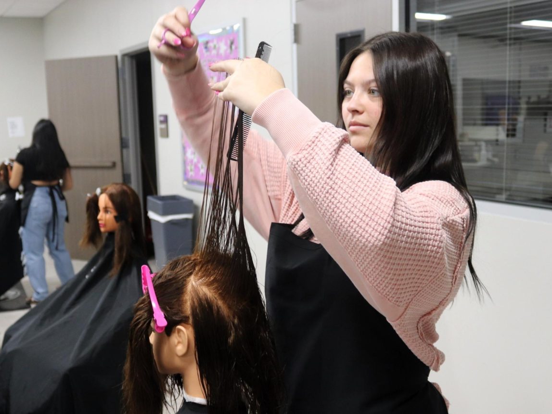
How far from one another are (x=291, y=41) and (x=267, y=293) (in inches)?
91.6

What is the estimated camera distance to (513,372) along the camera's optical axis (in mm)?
2071

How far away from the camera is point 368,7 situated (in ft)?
8.36

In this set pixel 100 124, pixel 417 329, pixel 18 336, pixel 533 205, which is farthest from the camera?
pixel 100 124

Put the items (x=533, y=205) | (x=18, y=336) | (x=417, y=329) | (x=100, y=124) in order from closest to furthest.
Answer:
(x=417, y=329) < (x=533, y=205) < (x=18, y=336) < (x=100, y=124)

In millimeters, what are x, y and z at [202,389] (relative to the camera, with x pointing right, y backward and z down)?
(-146, -1105, 361)

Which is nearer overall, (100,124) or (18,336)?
(18,336)

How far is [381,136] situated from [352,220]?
0.34 metres

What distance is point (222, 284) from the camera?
106 cm

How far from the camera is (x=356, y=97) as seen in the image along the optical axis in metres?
1.03

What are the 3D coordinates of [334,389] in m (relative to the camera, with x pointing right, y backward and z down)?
(0.11, -1.01, 0.33)

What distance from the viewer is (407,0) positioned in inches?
93.9

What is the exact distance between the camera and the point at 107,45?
5678 mm

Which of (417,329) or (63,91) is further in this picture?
(63,91)

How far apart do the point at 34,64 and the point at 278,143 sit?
25.9 ft

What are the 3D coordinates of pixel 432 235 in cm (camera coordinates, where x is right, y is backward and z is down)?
(22, -77, 4)

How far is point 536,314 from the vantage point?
1.96 meters

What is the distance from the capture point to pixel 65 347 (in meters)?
2.24

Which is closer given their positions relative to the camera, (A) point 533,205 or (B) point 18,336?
(A) point 533,205

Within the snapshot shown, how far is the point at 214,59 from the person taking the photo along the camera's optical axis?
4.01 meters

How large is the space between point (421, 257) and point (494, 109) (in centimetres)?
158

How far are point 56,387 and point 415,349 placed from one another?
1.60 m

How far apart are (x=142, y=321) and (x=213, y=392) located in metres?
0.19
